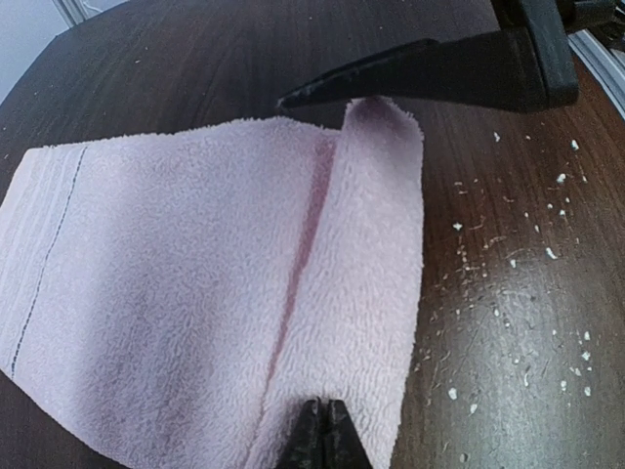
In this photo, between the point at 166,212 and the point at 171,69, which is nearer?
the point at 166,212

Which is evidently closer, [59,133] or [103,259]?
[103,259]

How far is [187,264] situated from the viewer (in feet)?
0.396

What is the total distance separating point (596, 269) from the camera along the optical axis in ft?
0.376

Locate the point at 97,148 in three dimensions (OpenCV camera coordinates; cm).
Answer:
(-13.1, -5.6, 15.6)

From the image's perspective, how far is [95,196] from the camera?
0.143 m

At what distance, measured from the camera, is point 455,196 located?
0.139 metres

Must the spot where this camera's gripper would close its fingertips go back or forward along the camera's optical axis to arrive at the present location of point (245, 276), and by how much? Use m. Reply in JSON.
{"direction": "forward", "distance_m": 0.021}

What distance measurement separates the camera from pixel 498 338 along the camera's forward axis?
0.363 ft

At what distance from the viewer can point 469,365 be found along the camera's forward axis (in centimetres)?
10.8

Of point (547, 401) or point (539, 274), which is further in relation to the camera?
point (539, 274)

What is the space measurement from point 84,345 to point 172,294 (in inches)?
1.95

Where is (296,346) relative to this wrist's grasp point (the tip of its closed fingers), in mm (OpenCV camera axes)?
(-9, -22, 3)

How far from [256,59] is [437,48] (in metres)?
0.178

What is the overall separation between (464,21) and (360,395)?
10.83 inches

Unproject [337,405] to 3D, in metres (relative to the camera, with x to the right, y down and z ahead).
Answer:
(0.005, 0.046, 0.087)

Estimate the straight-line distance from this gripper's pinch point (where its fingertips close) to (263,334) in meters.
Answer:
0.033

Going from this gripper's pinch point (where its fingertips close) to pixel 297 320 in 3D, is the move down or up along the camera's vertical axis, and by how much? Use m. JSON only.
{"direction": "up", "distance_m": 0.029}

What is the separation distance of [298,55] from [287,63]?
0.49 inches

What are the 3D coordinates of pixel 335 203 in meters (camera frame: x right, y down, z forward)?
(0.005, -0.014, 0.112)

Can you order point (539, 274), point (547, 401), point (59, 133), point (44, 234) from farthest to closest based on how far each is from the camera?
1. point (59, 133)
2. point (44, 234)
3. point (539, 274)
4. point (547, 401)

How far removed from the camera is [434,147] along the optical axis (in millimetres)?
153

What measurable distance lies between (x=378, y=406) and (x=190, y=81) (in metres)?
0.230

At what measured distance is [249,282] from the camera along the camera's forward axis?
113 mm

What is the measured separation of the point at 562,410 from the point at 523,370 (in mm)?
25

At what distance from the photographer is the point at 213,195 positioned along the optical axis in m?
0.132

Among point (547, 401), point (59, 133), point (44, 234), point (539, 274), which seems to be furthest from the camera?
point (59, 133)
